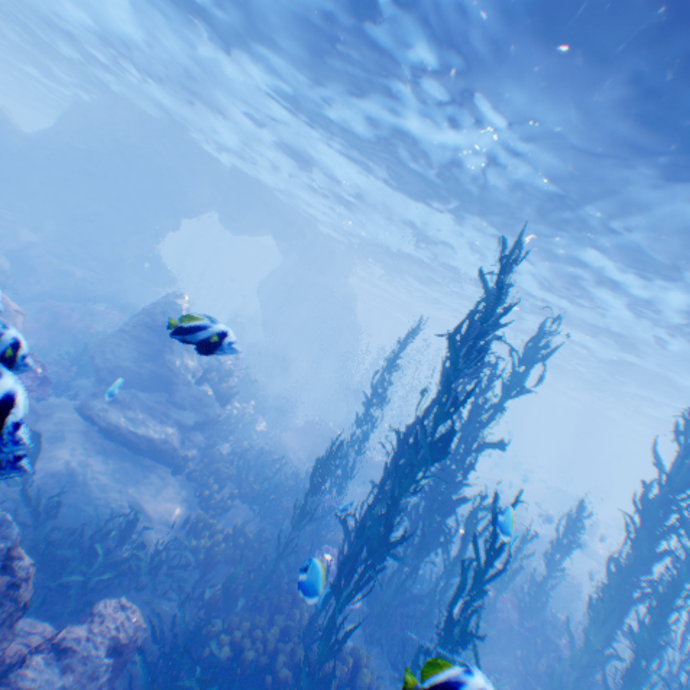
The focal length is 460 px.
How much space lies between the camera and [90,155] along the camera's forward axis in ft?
86.2

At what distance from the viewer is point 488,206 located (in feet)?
55.2

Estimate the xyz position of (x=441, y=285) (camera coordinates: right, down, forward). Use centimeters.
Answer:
(714, -447, 3389)

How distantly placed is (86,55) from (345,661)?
28.2 meters

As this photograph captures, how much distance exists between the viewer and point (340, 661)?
8687 mm

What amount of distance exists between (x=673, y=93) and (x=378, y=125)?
8679 millimetres

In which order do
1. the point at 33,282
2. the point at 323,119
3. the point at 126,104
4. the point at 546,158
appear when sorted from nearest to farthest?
1. the point at 546,158
2. the point at 323,119
3. the point at 33,282
4. the point at 126,104

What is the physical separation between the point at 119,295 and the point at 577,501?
27549 millimetres

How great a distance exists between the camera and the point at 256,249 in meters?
79.0

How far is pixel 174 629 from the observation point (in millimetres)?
8143

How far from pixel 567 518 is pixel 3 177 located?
3124cm

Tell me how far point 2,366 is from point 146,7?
18.0m

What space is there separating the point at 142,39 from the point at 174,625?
19.8 meters

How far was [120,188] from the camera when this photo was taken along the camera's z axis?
28.2 m

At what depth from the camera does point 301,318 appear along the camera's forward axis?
37.8 meters

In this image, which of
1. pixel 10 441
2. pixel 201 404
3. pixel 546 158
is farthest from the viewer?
pixel 201 404

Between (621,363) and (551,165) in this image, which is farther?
(621,363)

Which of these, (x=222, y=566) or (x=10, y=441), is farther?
(x=222, y=566)

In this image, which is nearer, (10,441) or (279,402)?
(10,441)

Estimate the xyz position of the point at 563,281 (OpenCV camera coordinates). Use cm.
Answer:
(976, -291, 2060)

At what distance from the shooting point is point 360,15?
1024 cm

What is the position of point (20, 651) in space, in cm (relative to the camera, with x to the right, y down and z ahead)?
(-427, 401, 632)

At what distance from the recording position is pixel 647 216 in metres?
12.5
